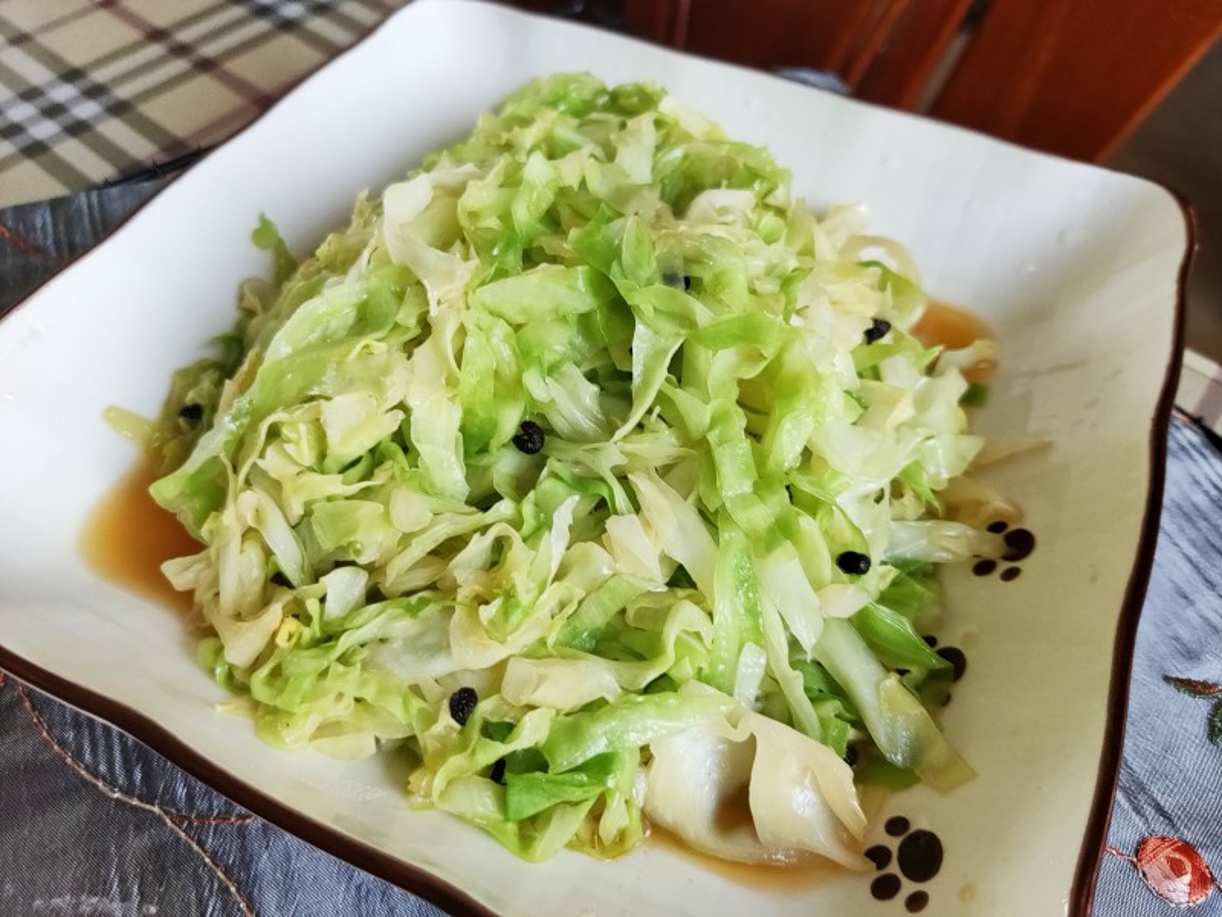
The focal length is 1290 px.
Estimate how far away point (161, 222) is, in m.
0.287
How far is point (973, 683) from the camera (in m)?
0.245
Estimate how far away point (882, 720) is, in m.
0.239
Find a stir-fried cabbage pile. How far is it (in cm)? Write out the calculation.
Location: (587, 491)
Edge pixels: (226, 338), (947, 668)
Apparent span = √((947 − 226)² + (668 − 338)²) = 793 px
Real span ≈ 15.0 cm
Distance = focal length × real span ÷ apparent span = 1290 × 15.0 ÷ 793 = 24.4 cm
